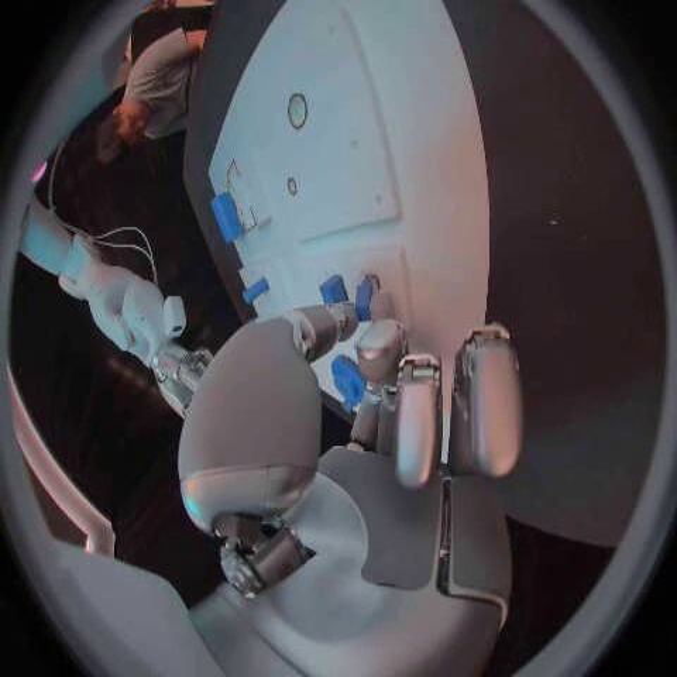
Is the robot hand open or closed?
The hand looks partly closed, with its thumb and a finger curled in around a blue piece.
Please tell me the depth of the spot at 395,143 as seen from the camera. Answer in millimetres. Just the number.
81
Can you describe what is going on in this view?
A grey robot hand reaches over a pale table where several blue pieces lie near a flat white panel. Another robot arm is on the left, and part of a person can be seen in the top left corner. The picture has a round, dark border.
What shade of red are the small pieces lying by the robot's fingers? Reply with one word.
Blue
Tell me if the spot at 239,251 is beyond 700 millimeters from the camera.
no
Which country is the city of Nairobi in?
Nairobi is in Kenya.
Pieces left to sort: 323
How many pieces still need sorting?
323 pieces
